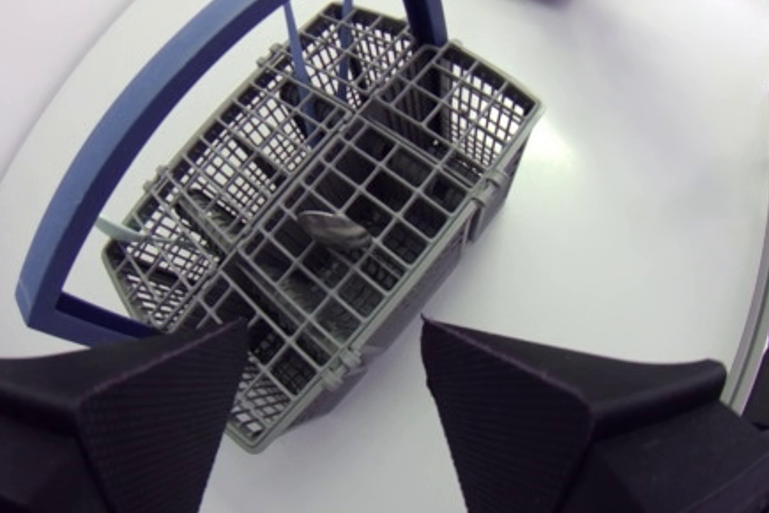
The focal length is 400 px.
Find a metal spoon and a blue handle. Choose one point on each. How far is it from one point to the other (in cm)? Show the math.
Metal spoon: at (333, 229), depth ≈ 16.3 cm
Blue handle: at (57, 313), depth ≈ 11.0 cm
Offset in the image plane ≈ 9.8 cm
Depth offset = 16.3 - 11.0 = 5.3 cm
Distance = √(offset in the image plane² + depth offset²) = √(9.8² + 5.3²) = 11.1 cm
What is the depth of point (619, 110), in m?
0.276
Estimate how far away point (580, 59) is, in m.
0.300
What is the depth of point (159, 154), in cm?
38.5
